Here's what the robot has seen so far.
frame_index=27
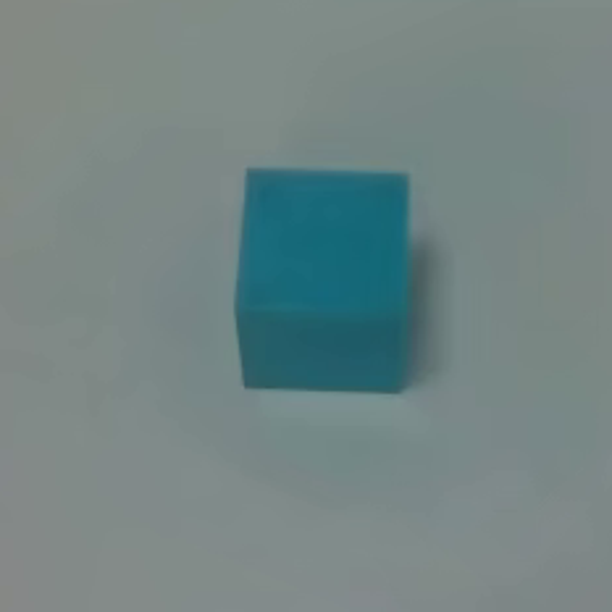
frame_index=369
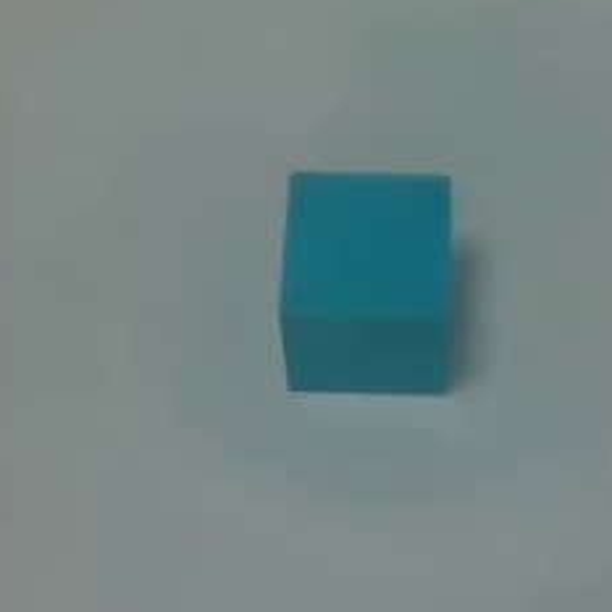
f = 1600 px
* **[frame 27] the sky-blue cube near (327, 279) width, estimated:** 4.1 centimetres
